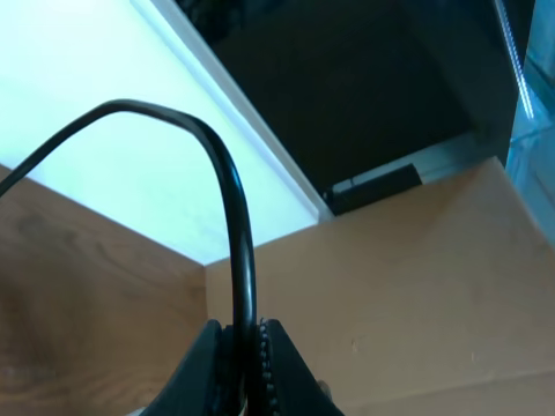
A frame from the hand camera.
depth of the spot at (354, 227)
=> approximately 91.7 centimeters
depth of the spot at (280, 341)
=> approximately 8.0 centimeters
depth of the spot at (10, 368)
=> approximately 47.8 centimeters
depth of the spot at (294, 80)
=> approximately 70.3 centimeters
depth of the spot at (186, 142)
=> approximately 61.3 centimeters
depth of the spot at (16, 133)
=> approximately 51.9 centimeters
